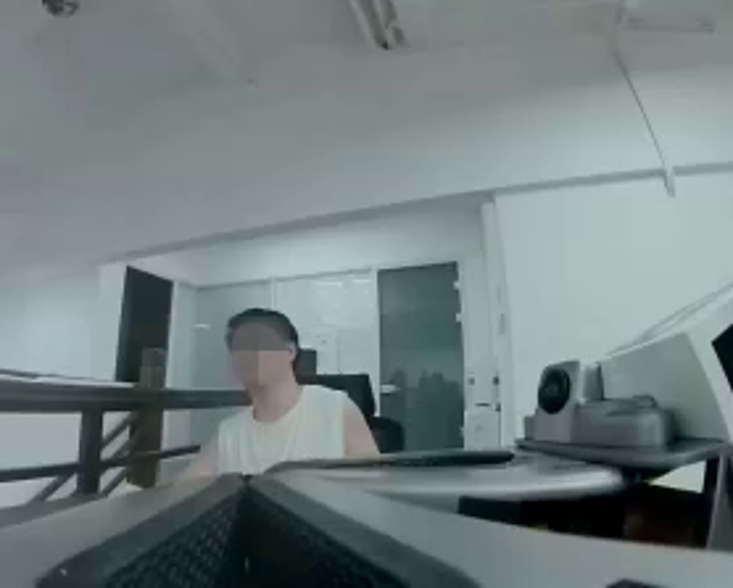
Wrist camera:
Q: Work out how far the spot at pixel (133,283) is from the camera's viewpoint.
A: Somewhere near 12.8 feet.
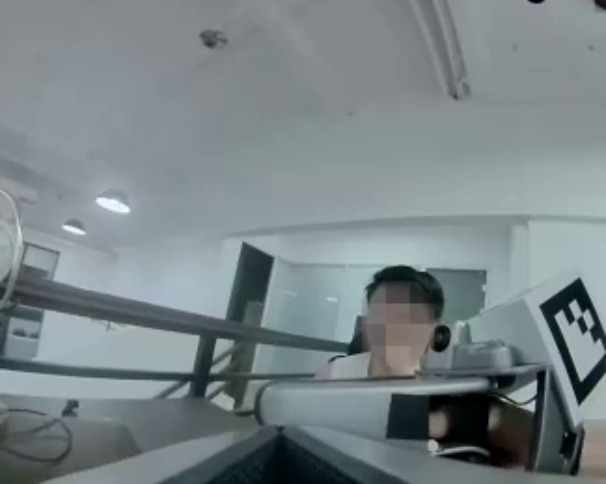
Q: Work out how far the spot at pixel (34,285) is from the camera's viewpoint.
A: Somewhere near 1.7 feet.
